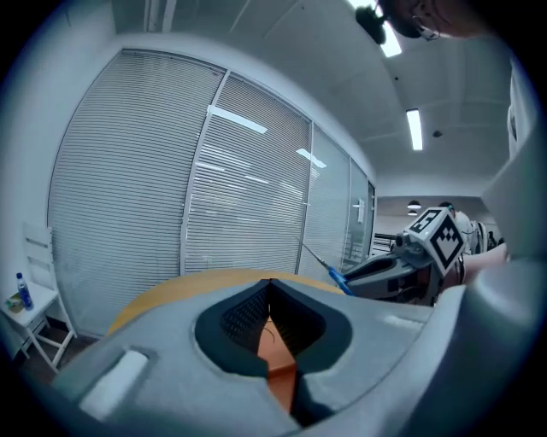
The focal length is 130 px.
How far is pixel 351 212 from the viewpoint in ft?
7.110

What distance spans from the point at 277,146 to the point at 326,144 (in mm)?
966

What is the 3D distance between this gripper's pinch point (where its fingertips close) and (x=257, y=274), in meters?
0.769

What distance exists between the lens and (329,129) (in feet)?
5.573

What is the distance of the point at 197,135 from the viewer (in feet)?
2.452

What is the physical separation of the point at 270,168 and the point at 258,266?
880 millimetres

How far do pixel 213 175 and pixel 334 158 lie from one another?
1756mm

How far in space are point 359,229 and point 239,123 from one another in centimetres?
283.7

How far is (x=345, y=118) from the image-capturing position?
2031 millimetres

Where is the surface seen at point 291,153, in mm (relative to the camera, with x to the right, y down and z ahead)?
(189, -664, 1243)

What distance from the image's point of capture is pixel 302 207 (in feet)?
4.484

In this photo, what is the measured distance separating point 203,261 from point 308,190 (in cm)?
123.7

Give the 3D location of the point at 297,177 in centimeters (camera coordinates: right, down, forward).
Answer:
(26.5, -41.6, 131.2)

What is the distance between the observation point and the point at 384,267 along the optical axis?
155mm

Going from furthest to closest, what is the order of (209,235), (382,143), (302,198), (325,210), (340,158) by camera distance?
1. (382,143)
2. (340,158)
3. (325,210)
4. (302,198)
5. (209,235)

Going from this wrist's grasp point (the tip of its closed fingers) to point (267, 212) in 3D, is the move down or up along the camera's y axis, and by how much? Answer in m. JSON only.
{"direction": "up", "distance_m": 0.092}

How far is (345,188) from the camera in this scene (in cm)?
198.5

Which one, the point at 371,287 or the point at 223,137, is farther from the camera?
the point at 223,137

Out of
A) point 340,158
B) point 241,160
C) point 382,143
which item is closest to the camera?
point 241,160

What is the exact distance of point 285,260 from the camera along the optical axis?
1.271 metres

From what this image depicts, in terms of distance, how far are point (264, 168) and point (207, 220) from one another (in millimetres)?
635

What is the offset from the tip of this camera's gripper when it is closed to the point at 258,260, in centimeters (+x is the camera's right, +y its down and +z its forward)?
(-13.1, 32.6, 97.7)

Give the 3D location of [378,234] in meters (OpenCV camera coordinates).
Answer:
(3.314, 0.534, 3.380)

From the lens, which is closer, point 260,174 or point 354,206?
point 260,174

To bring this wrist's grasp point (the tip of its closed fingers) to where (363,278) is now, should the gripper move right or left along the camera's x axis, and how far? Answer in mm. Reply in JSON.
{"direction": "right", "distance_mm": 115}

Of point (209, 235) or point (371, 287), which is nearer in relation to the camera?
point (371, 287)

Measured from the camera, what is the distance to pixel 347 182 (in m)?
2.025
